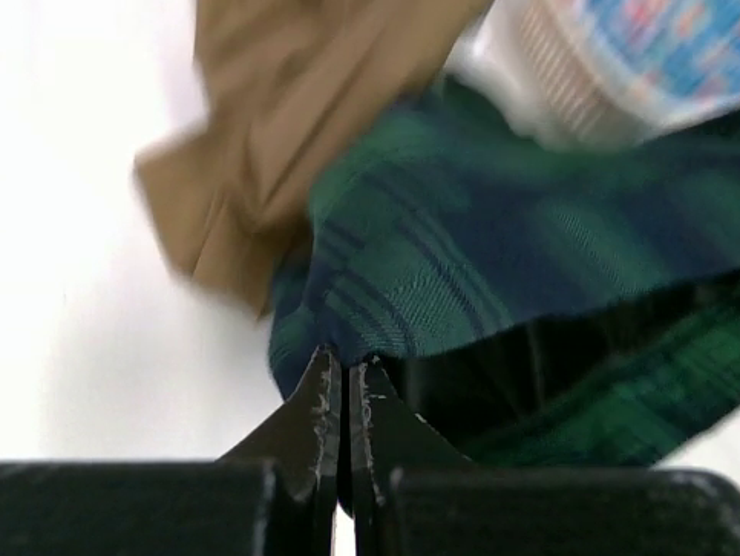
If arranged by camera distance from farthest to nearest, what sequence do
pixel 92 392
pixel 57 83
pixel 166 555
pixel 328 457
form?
pixel 57 83 > pixel 92 392 > pixel 328 457 > pixel 166 555

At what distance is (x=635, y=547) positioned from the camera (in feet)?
0.10

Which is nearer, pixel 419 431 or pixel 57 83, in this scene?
pixel 419 431

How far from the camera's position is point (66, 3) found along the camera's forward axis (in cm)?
49.7

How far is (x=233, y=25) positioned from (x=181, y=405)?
30.7 cm

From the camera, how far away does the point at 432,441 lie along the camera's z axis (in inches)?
3.42

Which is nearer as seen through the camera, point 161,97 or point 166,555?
point 166,555

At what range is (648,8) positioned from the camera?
648 millimetres

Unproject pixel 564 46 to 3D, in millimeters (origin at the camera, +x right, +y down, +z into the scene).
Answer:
(178, -212, 553)

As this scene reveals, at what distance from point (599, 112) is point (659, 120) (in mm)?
51

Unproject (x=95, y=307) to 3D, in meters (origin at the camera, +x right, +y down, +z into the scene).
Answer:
(-0.190, 0.020, 0.408)

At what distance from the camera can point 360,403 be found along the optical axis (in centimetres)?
10.2

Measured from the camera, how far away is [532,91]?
60.3 centimetres

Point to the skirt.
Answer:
(533,242)

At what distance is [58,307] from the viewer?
0.40 metres

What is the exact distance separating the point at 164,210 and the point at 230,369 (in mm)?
124

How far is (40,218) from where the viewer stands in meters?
0.42

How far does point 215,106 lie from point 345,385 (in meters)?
0.40
